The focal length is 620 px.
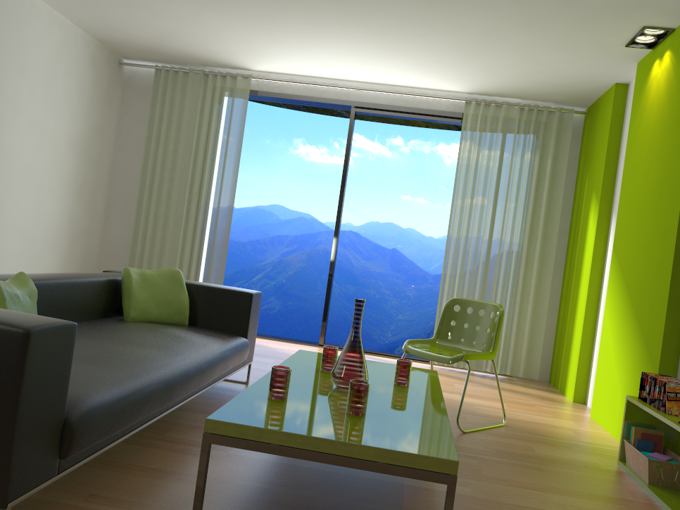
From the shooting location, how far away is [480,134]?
19.5 ft

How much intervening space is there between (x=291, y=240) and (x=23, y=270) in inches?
288

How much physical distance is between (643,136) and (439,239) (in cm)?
797

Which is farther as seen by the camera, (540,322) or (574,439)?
(540,322)

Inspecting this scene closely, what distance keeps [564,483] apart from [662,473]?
517mm

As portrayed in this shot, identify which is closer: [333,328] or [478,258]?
[478,258]

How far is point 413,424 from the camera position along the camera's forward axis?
228 cm

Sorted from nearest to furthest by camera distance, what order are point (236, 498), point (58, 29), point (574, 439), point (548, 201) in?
point (236, 498), point (574, 439), point (58, 29), point (548, 201)

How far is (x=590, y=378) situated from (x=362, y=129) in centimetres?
833

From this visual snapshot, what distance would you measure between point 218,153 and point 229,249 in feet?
19.6

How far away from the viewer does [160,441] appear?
9.08 ft

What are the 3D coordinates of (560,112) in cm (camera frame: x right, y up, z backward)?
(208, 134, -586)

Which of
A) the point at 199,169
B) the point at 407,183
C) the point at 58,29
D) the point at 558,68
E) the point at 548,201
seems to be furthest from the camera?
the point at 407,183

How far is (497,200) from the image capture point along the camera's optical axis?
233 inches

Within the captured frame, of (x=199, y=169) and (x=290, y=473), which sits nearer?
(x=290, y=473)

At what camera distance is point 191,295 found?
13.0 ft

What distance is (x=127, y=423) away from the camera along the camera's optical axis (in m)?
2.23

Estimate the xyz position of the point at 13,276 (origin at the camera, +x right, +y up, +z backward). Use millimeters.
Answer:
(-1393, -93, -2676)

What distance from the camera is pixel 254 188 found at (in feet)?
40.1

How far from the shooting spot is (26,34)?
490cm

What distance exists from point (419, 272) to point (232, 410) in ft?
33.8

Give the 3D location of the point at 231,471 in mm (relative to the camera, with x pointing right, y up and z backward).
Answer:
(-435, -873, -2519)

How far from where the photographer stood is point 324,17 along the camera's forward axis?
4.56 m
